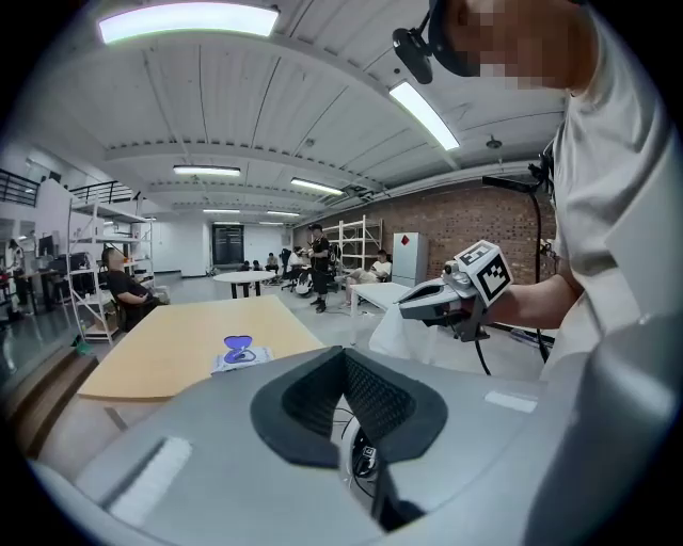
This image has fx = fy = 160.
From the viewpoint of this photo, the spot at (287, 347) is 2.1 feet away.
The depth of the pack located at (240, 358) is 1.6 feet.
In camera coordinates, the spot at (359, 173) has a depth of 11.0 feet.
